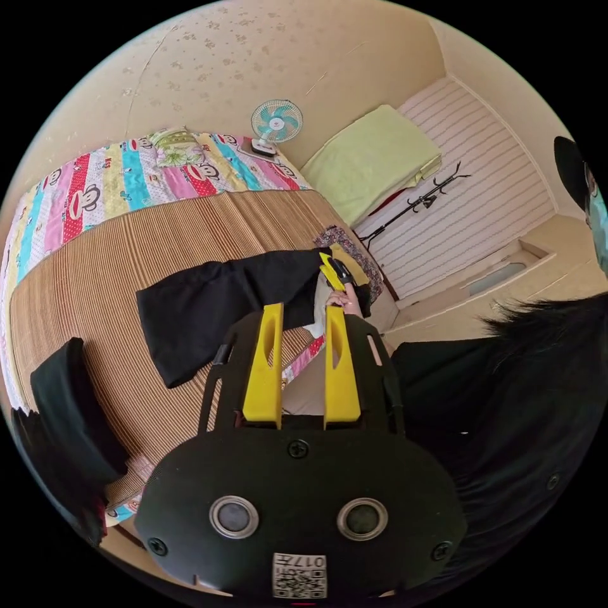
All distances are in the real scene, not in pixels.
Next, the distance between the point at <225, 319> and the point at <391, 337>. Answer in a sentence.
Taking depth into account, the point at <225, 319> and the point at <391, 337> are 1921 mm apart.
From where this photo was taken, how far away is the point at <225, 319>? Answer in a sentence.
Judging by eye, the point at <225, 319> is 516 mm from the camera.
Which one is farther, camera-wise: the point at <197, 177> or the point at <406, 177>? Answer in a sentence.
Of the point at <197, 177> and the point at <406, 177>, the camera is farther from the point at <406, 177>.
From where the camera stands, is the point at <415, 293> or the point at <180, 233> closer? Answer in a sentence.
The point at <415, 293> and the point at <180, 233> differ in depth, and the closer of them is the point at <180, 233>.
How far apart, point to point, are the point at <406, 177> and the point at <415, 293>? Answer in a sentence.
The Euclidean distance from the point at <406, 177> to the point at <415, 293> measures 1672 mm.
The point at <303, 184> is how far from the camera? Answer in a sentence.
Relative to the camera, the point at <303, 184> sits at a depth of 1108 mm.
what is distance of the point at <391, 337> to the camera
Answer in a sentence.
The estimated depth of the point at <391, 337> from the camera is 1953 mm.
